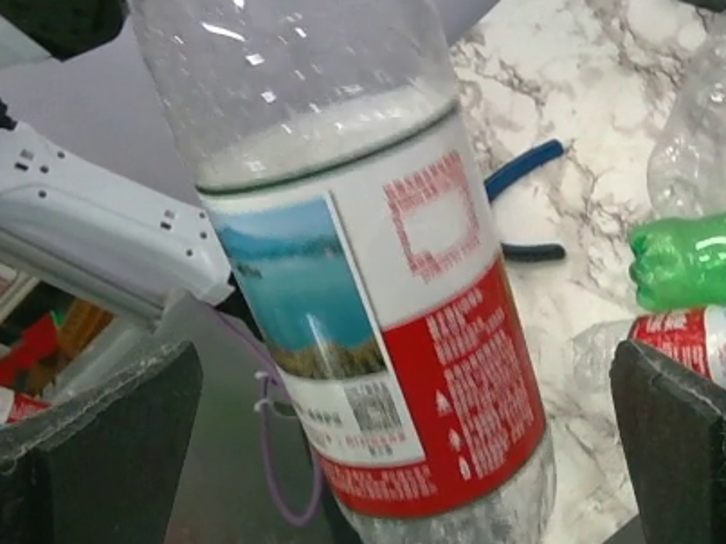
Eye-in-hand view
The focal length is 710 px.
Work out how far the spot at (159, 60) is from the camera's viewpoint. [cm] Roughly is fine.
14 centimeters
Please compute the straight-line distance between the spot at (399, 384) and the spot at (278, 456). [cm] Roughly is fine.
55 centimeters
What's the range from the camera to the spot at (399, 384), in cm? Roughly is fine.
15 centimeters
what is distance of the spot at (600, 474) to the camera
[cm] Roughly is fine.
46 centimeters
Range to the spot at (557, 38), in cm? Roughly is fine.
68 centimeters
For this image, determine the depth of the spot at (278, 456). [cm] Roughly is fine.
67 centimeters
Check: the spot at (636, 543) nearer than 19 centimeters to camera? True or false?
False
How far away does the spot at (589, 334) sit from the point where this was shot, in cm? Roughly is fine.
44 centimeters
